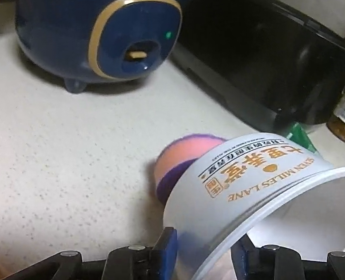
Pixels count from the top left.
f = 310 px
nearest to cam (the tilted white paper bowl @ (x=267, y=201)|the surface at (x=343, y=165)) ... The tilted white paper bowl @ (x=267, y=201)
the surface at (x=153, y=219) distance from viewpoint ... 25 centimeters
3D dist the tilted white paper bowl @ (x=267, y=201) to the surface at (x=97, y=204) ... 17 centimeters
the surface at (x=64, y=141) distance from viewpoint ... 29 centimeters
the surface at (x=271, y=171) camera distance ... 13 centimeters
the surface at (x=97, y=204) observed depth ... 25 centimeters
